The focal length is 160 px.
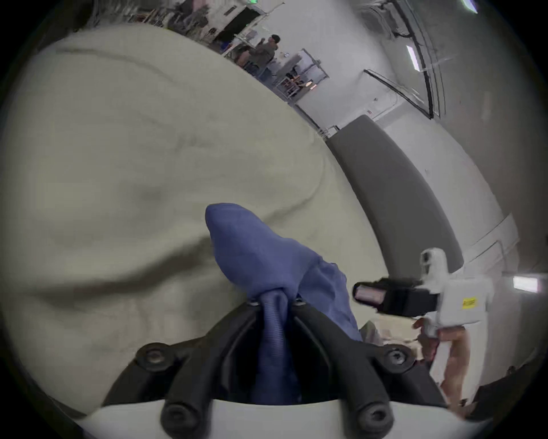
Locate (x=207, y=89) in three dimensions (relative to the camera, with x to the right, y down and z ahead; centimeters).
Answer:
(-17.5, -34.4, 31.4)

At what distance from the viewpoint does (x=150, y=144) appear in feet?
0.491

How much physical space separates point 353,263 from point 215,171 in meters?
0.437

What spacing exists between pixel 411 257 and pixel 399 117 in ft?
28.308

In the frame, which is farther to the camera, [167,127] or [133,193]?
[167,127]

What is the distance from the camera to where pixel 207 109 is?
0.271 metres

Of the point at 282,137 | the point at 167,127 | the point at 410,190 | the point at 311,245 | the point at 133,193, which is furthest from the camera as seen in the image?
the point at 410,190

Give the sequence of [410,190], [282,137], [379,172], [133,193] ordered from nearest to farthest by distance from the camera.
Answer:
1. [133,193]
2. [282,137]
3. [410,190]
4. [379,172]

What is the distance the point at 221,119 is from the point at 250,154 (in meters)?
0.107

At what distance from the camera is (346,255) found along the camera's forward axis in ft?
1.378

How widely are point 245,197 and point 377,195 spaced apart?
1067mm

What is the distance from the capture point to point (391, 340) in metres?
0.546

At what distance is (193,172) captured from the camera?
0.184 meters

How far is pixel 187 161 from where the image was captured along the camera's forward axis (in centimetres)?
18.3

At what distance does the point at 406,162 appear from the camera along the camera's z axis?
0.842 metres

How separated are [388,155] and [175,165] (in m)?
1.310

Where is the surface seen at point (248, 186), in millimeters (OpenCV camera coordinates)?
(-41, -52, 249)

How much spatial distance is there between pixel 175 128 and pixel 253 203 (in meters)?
0.169

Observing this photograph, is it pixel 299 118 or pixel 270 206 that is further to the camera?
pixel 299 118

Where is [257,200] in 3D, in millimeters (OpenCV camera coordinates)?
(-26, -30, 249)

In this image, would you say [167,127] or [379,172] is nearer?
[167,127]

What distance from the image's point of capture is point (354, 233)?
580 mm

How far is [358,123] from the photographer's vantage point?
1.193 meters
